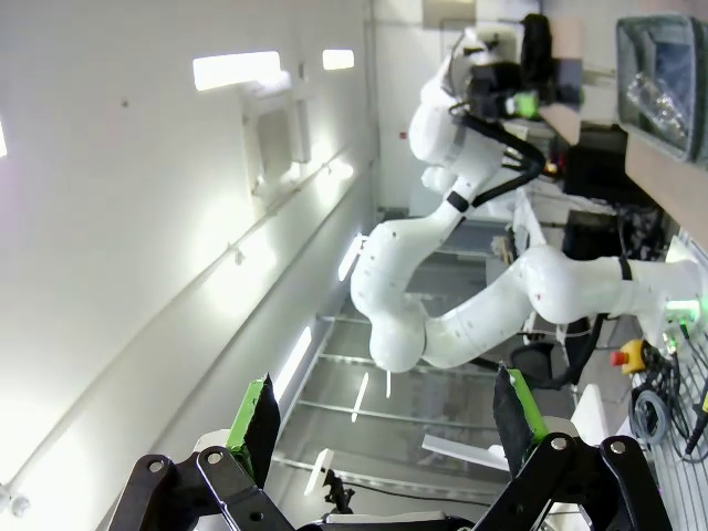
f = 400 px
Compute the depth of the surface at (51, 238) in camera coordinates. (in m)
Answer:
1.154 meters or so.
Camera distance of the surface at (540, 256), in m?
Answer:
0.715 meters from the camera.
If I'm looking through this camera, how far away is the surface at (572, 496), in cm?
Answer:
8.2 centimeters, roughly.
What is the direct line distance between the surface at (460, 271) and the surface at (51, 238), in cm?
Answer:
I get 452.0 centimeters.
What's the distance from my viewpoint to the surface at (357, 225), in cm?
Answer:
Depth: 490.0 centimeters.
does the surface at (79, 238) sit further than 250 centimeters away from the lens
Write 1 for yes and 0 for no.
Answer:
0
